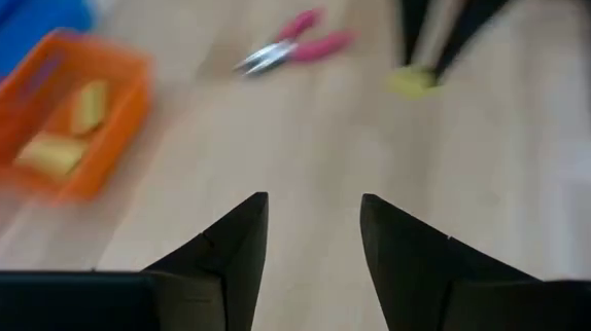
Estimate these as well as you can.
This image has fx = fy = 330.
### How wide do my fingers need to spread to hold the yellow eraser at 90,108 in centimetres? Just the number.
3.5

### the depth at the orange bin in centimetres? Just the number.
35.2

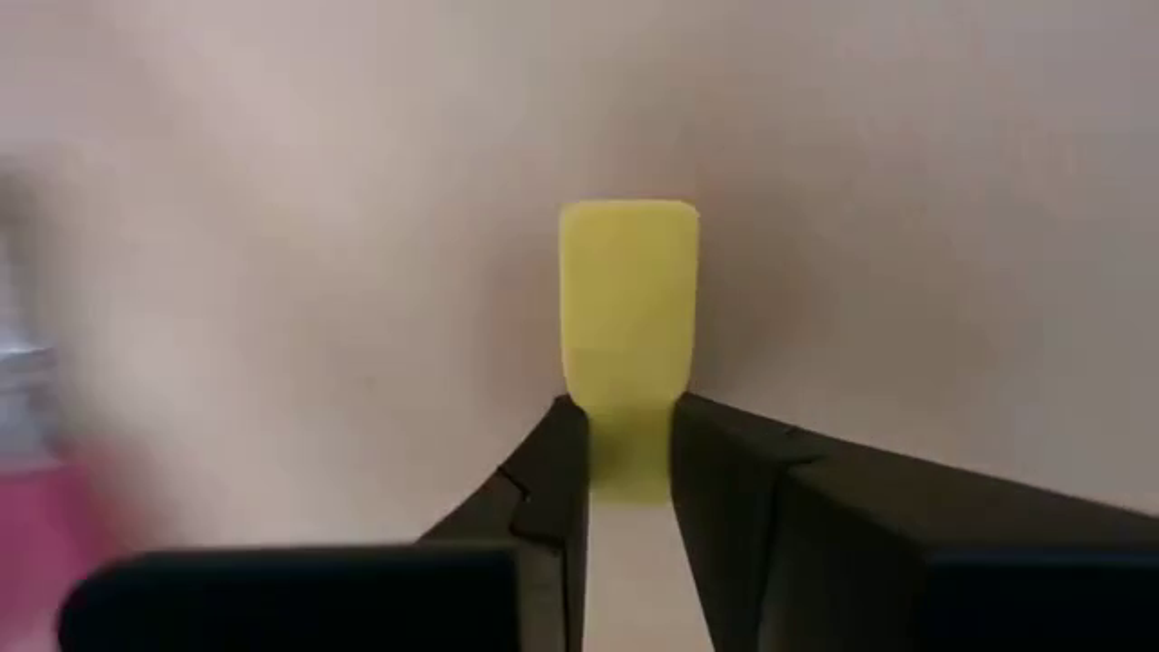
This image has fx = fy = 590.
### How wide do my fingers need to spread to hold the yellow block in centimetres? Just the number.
1.9

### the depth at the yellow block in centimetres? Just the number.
8.8

